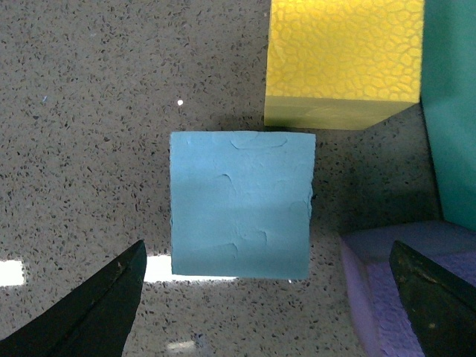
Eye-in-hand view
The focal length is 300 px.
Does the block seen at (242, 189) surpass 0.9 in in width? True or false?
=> True.
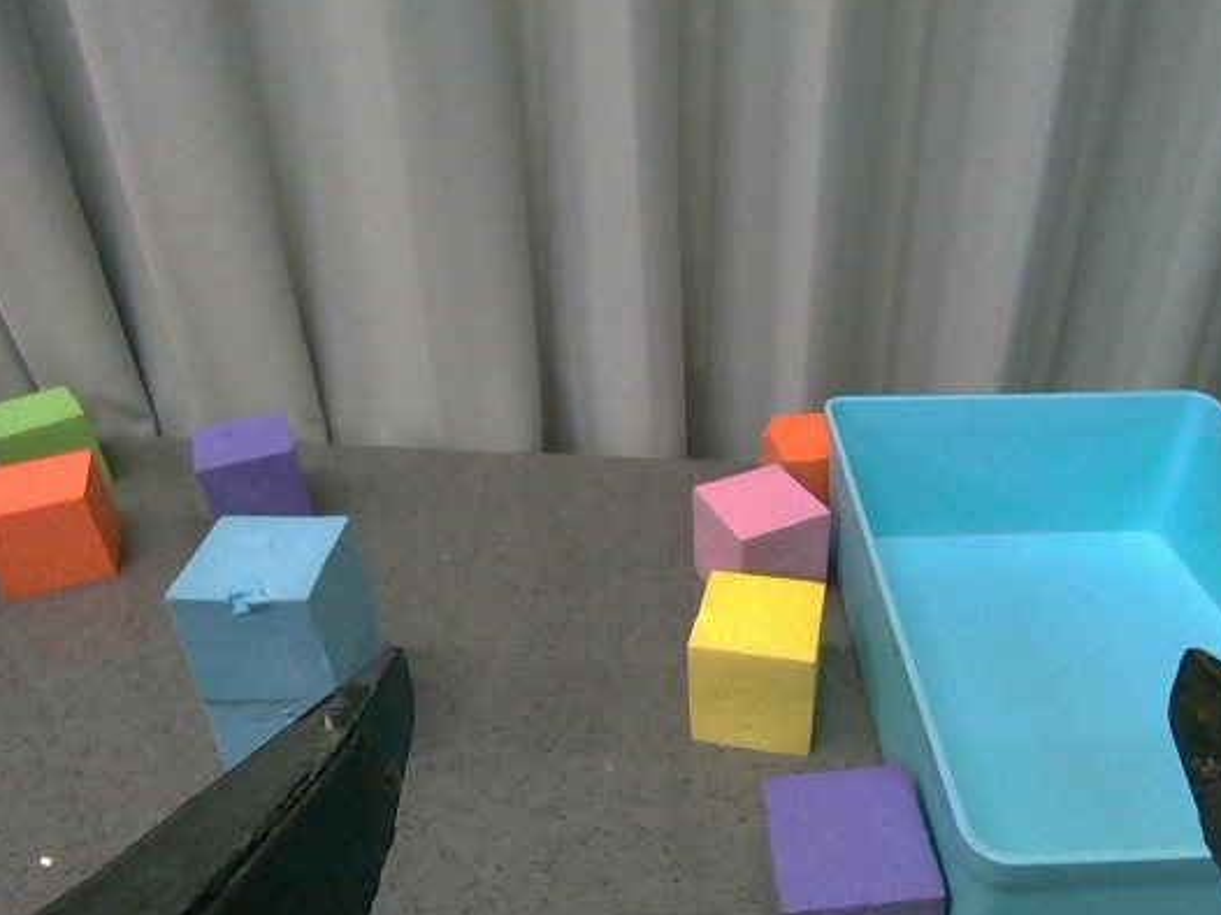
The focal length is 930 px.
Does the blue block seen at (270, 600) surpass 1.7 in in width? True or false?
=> True.
